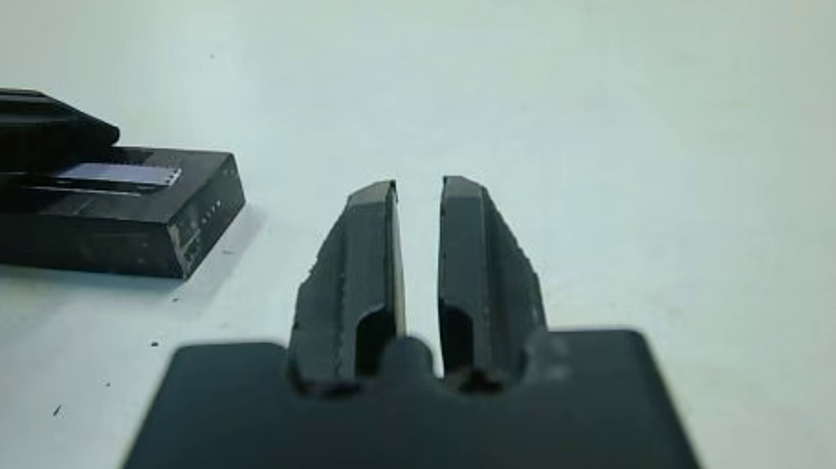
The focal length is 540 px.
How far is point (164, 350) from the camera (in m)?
0.177
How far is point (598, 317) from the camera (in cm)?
18.5
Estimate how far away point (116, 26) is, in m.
0.471
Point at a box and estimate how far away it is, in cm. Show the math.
Position in the image: (143, 211)
Edge pixels: (73, 268), (78, 166)
Size in pixels = √((78 - 73)² + (268 - 166)²) = 102 px
Actual size ≈ 4.1 cm
Depth = focal length · actual size / size in pixels = 540 · 4.1 / 102 = 21.7 cm
